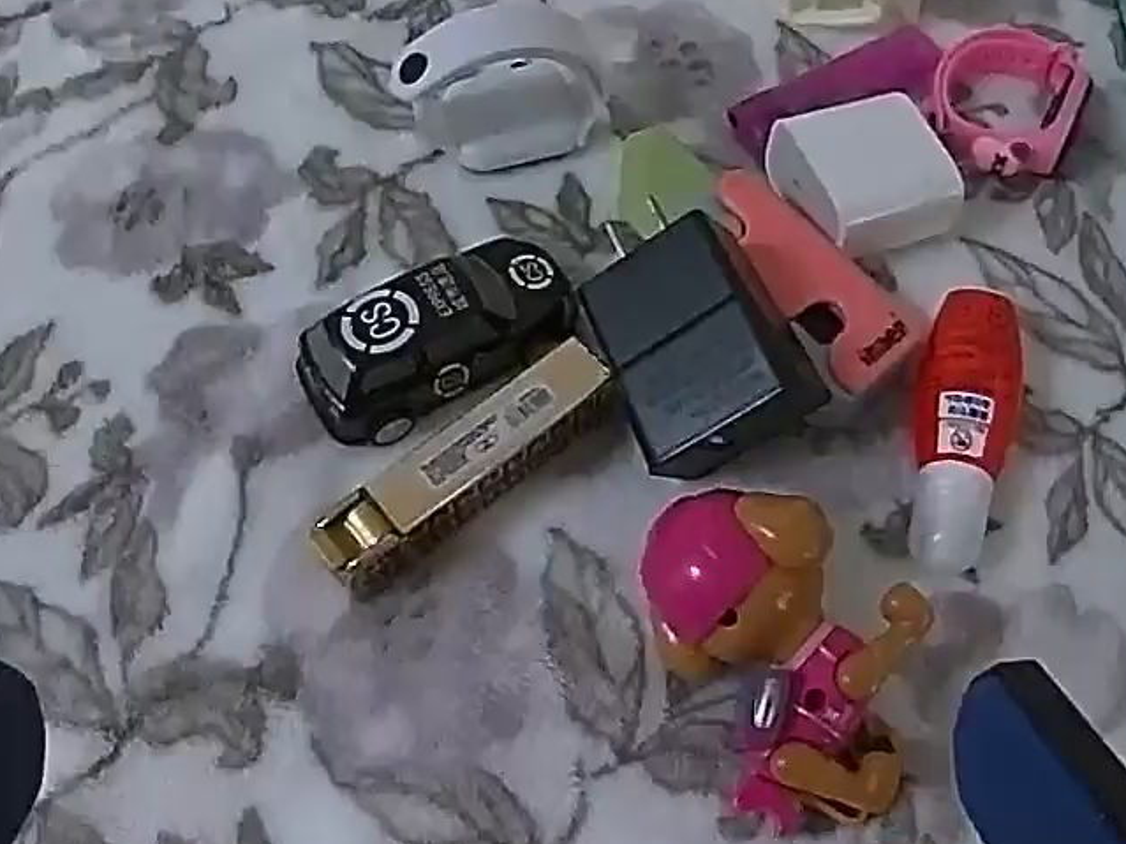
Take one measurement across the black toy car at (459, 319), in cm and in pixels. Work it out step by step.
True span ≈ 7.4 cm
Opposite edges: (312, 405), (558, 262)
Apparent span = √((558 - 312)² + (405 - 262)²) = 285 px
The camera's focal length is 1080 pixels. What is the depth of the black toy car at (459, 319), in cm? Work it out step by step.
Distance = focal length × true span / apparent span = 1080 × 7.4 / 285 = 28.0 cm
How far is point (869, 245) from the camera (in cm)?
28.6
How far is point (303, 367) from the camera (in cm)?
27.5
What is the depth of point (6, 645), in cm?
25.1
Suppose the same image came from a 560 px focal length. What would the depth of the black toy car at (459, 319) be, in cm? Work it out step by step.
Distance = focal length × true span / apparent span = 560 × 7.4 / 285 = 14.5 cm
